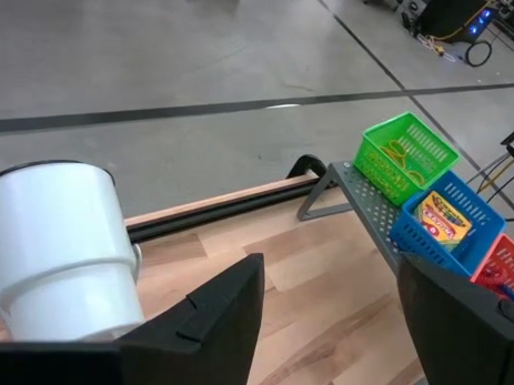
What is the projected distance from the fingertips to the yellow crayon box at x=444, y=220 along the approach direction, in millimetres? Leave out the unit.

348

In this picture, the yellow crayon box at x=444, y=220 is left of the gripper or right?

right

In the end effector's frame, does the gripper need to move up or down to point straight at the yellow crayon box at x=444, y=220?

down

